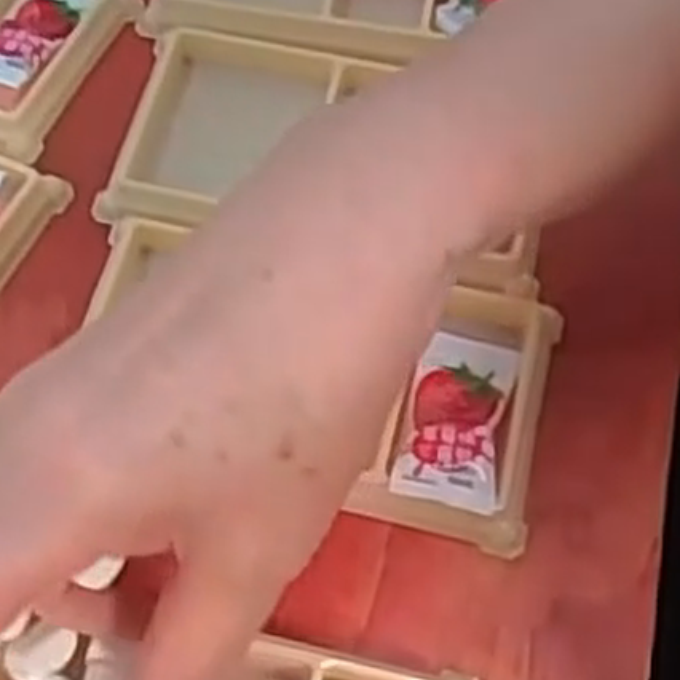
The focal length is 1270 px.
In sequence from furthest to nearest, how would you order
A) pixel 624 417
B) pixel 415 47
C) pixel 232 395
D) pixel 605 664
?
1. pixel 415 47
2. pixel 624 417
3. pixel 605 664
4. pixel 232 395

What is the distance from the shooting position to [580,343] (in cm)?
38.9

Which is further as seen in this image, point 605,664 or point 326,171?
point 605,664

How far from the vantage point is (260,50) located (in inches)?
16.95

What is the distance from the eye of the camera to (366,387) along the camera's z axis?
0.831ft

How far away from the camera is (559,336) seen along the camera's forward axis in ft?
1.27

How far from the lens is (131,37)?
17.34 inches

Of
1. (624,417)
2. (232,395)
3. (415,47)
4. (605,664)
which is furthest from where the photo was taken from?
(415,47)

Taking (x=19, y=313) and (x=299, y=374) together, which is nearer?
(x=299, y=374)

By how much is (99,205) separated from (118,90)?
0.05 metres

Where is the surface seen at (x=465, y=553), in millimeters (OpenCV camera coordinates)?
(34, 58, 349)

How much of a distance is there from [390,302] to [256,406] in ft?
0.11

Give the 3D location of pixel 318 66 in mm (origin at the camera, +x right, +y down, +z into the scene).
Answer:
(-7, -91, 428)

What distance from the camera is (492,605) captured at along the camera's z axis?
34.5 cm

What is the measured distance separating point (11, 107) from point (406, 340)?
0.21 m

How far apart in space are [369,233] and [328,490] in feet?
0.17

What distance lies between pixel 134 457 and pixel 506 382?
0.506ft

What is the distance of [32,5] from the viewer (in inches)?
16.95

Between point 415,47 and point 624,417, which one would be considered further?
point 415,47

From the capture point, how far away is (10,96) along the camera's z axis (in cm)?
40.9

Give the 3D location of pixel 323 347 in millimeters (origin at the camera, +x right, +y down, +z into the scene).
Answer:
(-3, 1, 250)

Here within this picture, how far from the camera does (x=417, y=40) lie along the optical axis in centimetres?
43.0

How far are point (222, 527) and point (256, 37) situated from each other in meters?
0.22
